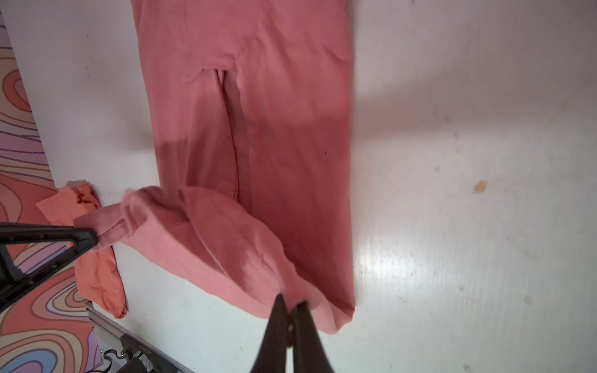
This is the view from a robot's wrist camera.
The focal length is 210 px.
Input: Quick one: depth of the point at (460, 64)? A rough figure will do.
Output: roughly 13 cm
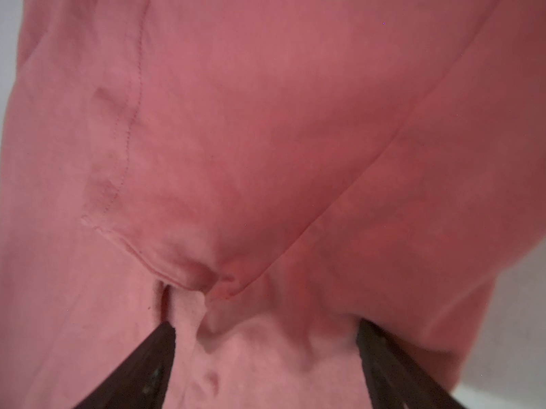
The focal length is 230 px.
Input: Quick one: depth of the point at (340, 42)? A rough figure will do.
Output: roughly 8 cm
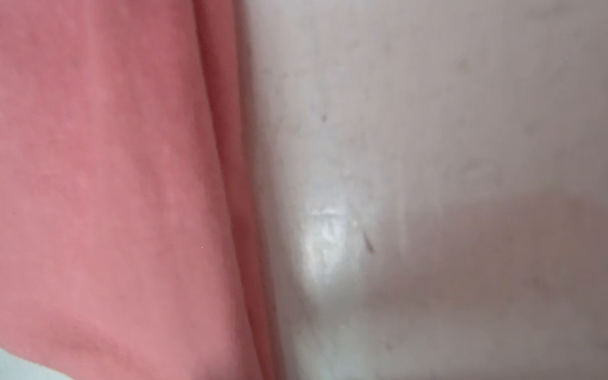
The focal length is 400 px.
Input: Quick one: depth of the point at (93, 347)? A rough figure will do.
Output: roughly 10 cm
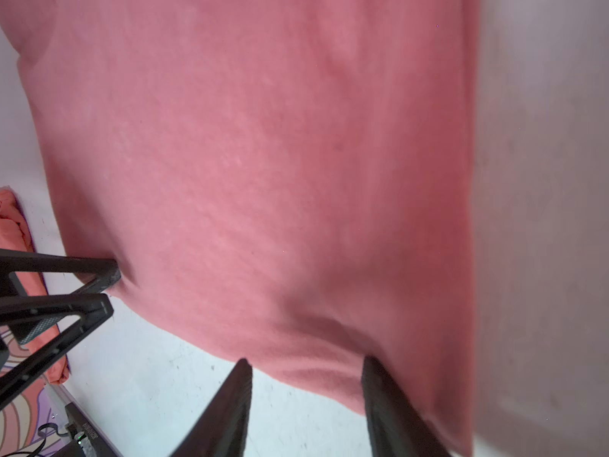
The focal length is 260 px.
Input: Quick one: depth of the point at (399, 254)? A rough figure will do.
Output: roughly 8 cm
